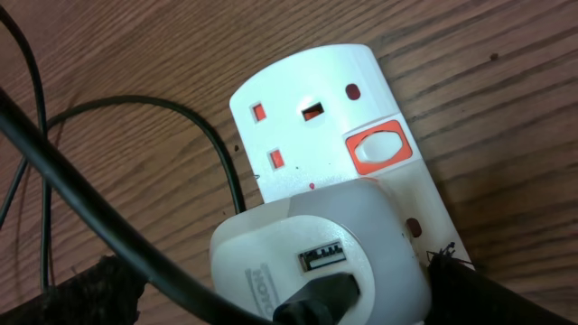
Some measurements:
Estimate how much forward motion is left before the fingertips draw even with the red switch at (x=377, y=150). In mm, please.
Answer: 29
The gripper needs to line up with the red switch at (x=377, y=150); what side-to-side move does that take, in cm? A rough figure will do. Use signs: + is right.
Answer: 3
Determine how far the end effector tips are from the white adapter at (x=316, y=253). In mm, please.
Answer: 19
